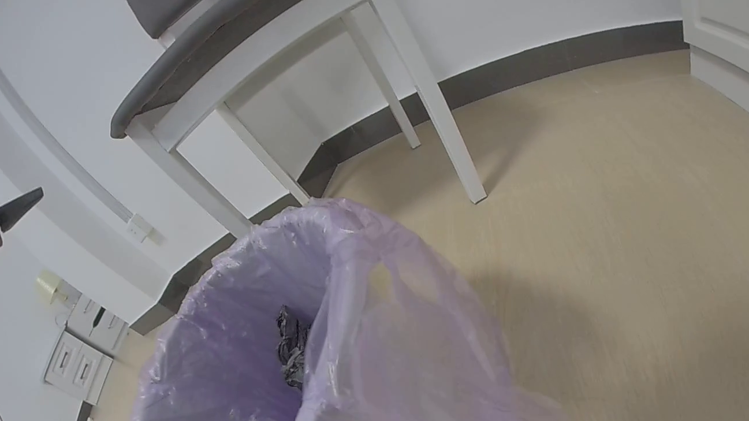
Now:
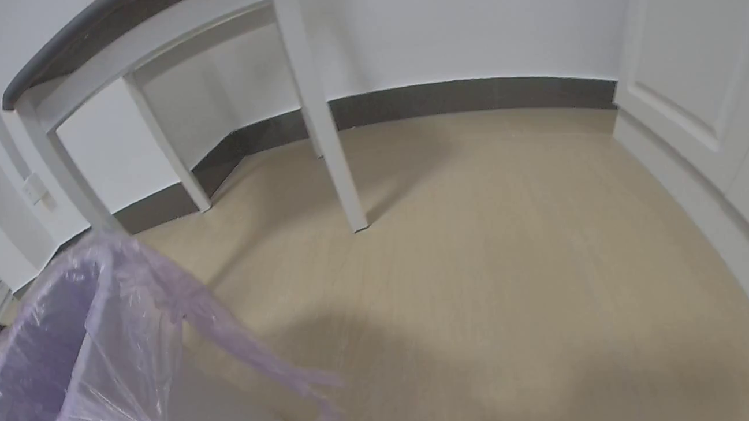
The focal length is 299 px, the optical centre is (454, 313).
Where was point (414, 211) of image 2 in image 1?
[526, 176]
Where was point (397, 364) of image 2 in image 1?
[550, 310]
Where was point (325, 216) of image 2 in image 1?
[440, 196]
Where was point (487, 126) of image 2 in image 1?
[568, 88]
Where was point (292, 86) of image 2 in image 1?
[377, 86]
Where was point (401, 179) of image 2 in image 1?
[503, 151]
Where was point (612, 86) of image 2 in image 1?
[678, 26]
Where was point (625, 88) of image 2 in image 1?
[692, 26]
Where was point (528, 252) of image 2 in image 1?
[647, 194]
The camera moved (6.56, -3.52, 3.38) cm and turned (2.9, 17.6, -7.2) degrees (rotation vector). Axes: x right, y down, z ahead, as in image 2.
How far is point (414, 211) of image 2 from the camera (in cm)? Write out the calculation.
Match in image 1: (526, 176)
Lens distortion: too large to triangulate
Depth ≈ 48.7 cm
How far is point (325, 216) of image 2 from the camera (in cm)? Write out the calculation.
Match in image 1: (440, 196)
Lens distortion: too large to triangulate
Depth ≈ 50.5 cm
